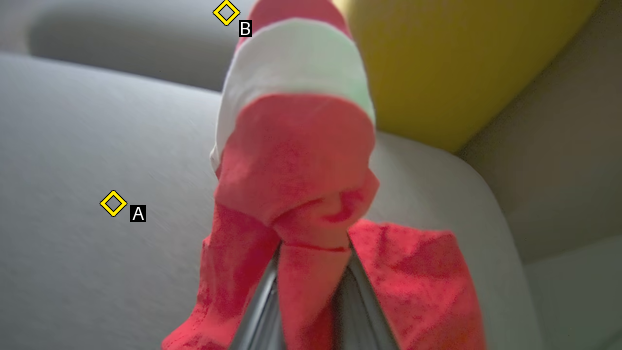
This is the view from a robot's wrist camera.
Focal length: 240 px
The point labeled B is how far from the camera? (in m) About 0.489 m
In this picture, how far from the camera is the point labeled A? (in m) About 0.219 m
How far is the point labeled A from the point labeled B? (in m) About 0.452 m
